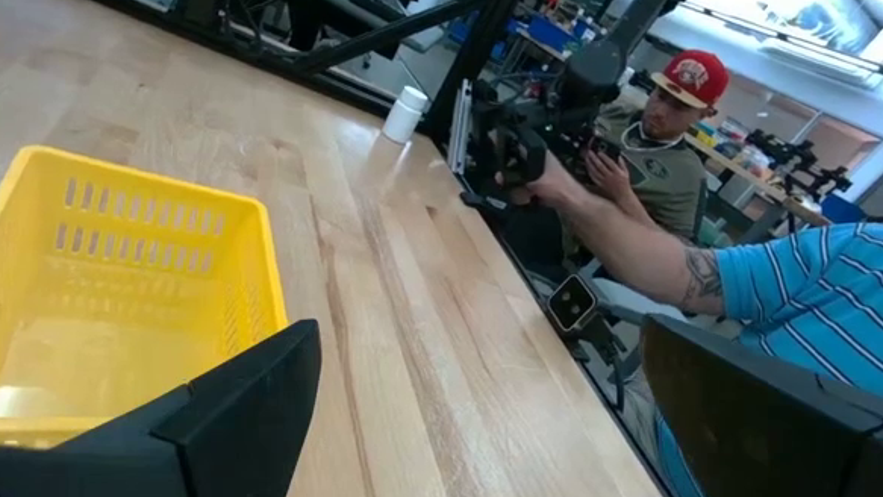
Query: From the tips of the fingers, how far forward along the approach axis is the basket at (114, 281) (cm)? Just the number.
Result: 14.2
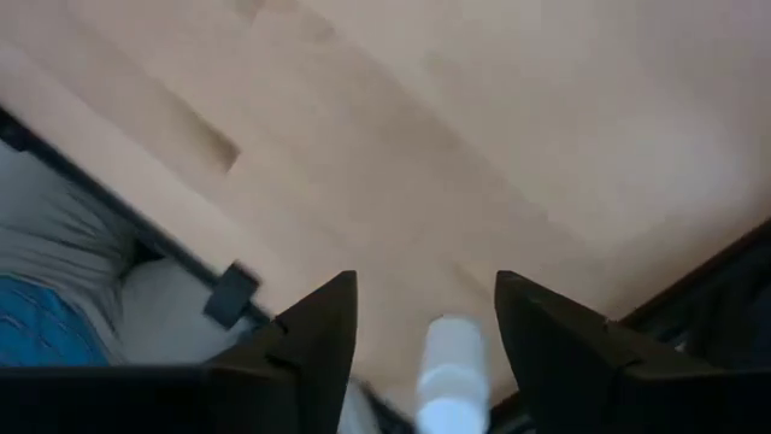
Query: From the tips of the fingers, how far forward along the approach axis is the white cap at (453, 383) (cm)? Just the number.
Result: 7.6
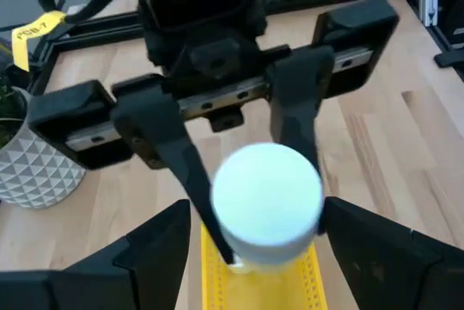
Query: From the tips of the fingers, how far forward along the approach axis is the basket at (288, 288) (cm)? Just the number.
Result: 14.3
